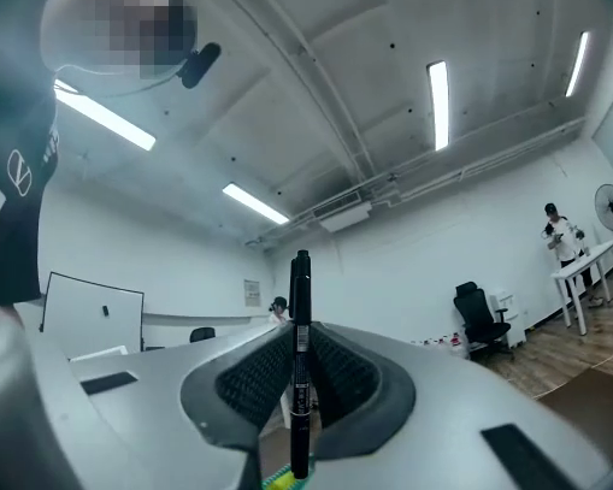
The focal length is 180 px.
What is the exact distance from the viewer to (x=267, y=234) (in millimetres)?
4034

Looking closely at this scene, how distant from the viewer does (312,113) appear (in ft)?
6.436

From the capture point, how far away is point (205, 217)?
326.9cm

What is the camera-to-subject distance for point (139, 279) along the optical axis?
1.961 m

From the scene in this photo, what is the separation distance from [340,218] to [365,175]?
103.2 centimetres

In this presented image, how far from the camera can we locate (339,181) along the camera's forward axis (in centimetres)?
334.2

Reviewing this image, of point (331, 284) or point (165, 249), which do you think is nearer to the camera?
point (165, 249)

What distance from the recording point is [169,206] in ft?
8.799

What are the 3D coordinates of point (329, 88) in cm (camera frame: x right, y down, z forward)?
(29.8, -197.0, 182.5)

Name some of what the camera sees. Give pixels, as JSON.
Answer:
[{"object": "pen", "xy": [300, 340]}]

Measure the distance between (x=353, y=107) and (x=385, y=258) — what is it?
257.6 centimetres

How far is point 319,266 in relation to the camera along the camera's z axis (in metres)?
3.928

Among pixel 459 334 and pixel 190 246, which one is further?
pixel 190 246

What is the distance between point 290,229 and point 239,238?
4.184 ft

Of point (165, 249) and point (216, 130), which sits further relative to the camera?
point (165, 249)

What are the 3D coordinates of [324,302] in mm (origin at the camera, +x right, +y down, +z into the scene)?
(371, 1190, 3638)

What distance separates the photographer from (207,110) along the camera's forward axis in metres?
1.714

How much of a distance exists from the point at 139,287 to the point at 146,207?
127.8cm
